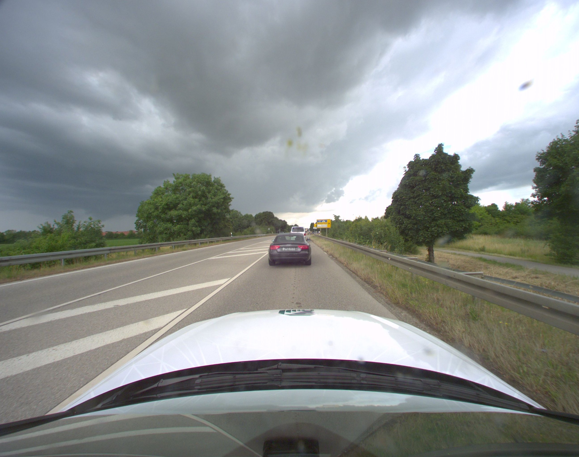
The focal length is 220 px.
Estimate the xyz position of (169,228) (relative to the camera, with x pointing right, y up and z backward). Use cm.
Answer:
(-1444, -13, -2516)

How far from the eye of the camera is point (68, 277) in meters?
7.30

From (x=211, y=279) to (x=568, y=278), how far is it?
13941 mm

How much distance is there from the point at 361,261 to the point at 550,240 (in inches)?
723

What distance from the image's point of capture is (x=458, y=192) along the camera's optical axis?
13798 mm

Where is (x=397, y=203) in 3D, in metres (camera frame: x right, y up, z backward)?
(7.69, 1.75, -16.08)

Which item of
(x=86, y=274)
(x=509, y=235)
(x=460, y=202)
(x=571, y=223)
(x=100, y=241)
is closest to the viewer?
(x=86, y=274)

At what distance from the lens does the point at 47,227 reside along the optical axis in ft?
40.2

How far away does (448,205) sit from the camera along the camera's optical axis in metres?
13.9

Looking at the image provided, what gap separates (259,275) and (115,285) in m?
4.10

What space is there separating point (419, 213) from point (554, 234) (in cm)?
1073

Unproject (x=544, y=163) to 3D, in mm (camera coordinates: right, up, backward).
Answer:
(16599, 4139, -14305)

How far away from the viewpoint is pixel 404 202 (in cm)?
1549

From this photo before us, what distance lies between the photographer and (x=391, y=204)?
16.5 meters

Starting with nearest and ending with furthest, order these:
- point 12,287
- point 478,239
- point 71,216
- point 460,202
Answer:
point 12,287 → point 71,216 → point 460,202 → point 478,239

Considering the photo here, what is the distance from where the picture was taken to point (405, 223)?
50.9ft

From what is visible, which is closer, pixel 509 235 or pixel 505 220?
pixel 509 235

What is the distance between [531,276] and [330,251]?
953 cm

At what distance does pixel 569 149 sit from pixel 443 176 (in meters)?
6.66

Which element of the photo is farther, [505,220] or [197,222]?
[505,220]

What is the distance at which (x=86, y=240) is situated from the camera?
1208cm

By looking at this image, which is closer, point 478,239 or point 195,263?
point 195,263

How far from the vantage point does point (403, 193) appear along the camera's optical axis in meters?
15.6
